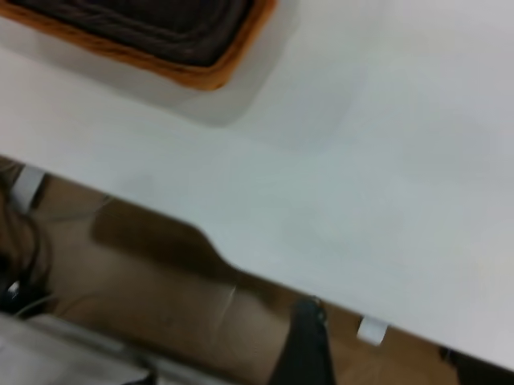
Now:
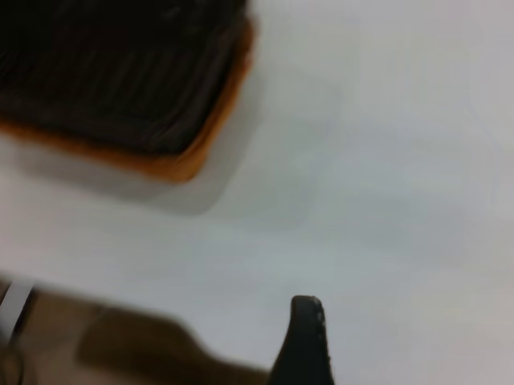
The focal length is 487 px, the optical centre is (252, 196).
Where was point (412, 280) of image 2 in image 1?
[429, 215]
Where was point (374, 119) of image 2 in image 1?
[418, 41]
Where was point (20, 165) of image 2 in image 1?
[42, 54]
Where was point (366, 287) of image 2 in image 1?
[382, 217]
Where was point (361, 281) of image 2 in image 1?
[378, 211]
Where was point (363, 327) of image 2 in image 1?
[373, 255]
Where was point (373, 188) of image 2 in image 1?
[405, 118]
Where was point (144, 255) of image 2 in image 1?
[166, 162]
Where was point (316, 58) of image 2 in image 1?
out of view
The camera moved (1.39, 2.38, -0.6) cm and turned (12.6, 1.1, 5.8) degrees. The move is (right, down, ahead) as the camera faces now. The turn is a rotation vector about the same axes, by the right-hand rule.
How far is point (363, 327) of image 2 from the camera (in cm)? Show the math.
Match in image 1: (373, 255)
Lens distortion: small
Corrected for the turn = (373, 255) rotated by (-12.6, -1.1, -5.8) degrees = (380, 355)
Shift in y = 355 − 327 = 28 px
Pixels from centre = 355 − 196 = 159 px
Depth = (focal length × move down − pixels from centre × move ahead) / shift = (487 × 2.38 − 159 × (-0.6)) / 28 = (1159.06 − (-95.4)) / 28 = 1254.46 / 28 = 44.8 cm
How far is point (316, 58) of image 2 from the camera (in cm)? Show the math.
Match in image 1: out of view, so can't triangulate
Estimated depth ≈ 56.1 cm
